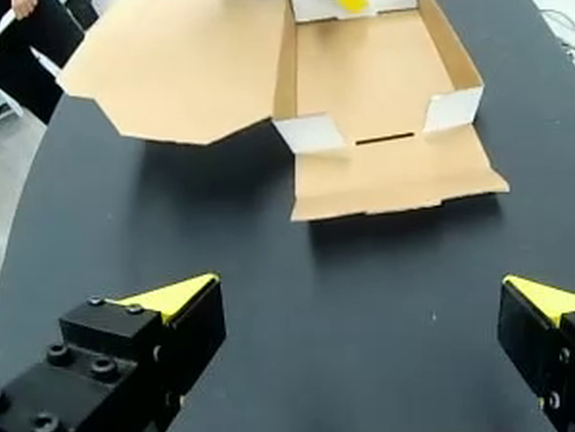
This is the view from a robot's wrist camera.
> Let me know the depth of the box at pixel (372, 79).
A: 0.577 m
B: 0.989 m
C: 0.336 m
C: 0.336 m
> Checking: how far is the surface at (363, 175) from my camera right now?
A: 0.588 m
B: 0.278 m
B: 0.278 m
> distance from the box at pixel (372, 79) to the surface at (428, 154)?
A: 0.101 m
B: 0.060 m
A: 0.101 m
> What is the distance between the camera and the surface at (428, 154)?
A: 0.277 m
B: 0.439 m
A: 0.277 m
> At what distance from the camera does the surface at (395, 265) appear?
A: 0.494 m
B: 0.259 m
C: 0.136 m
B: 0.259 m
